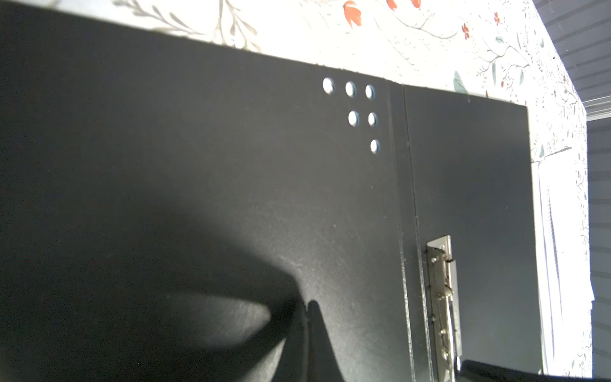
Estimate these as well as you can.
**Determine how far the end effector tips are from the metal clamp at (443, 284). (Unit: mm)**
109 millimeters

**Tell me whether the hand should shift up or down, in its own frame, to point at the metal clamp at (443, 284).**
down

